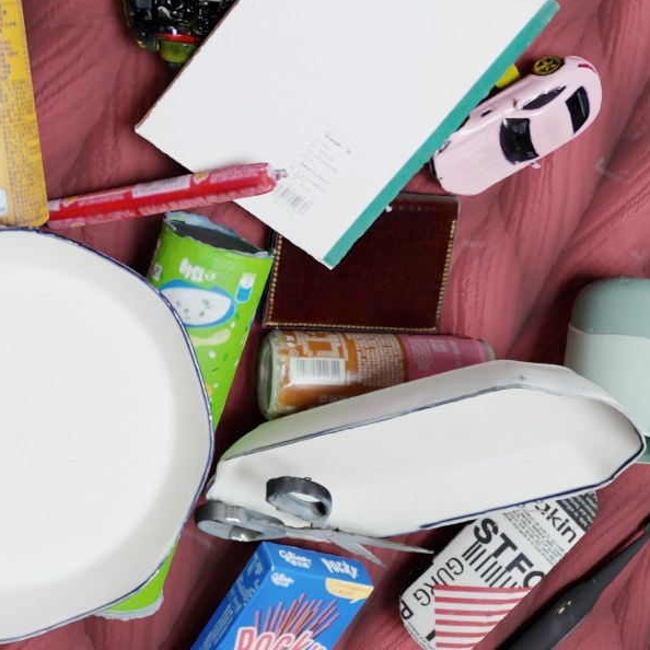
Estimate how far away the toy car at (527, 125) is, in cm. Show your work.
Edges: (440, 186), (594, 67)
Real span across the line of sight ≈ 12.2 cm
Span in pixels = √((594 - 440)² + (186 - 67)²) = 195 px
Focal length ≈ 1000 px
Distance = focal length × real span / span in pixels = 1000 × 12.2 / 195 = 62.6 cm
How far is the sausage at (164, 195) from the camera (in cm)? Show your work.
Edges: (49, 216), (284, 174)
Real span across the line of sight ≈ 13.6 cm
Span in pixels = √((284 - 49)² + (216 - 174)²) = 239 px
Distance = focal length × real span / span in pixels = 1000 × 13.6 / 239 = 56.9 cm
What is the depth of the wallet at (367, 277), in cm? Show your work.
Edges: (272, 264), (450, 264)
Real span across the line of sight ≈ 11.3 cm
Span in pixels = 450 - 272 = 178 px
Distance = focal length × real span / span in pixels = 1000 × 11.3 / 178 = 63.5 cm
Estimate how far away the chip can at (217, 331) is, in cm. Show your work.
Edges: (223, 224), (112, 619)
Real span across the line of sight ≈ 24.5 cm
Span in pixels = √((223 - 112)² + (619 - 224)²) = 410 px
Distance = focal length × real span / span in pixels = 1000 × 24.5 / 410 = 59.8 cm
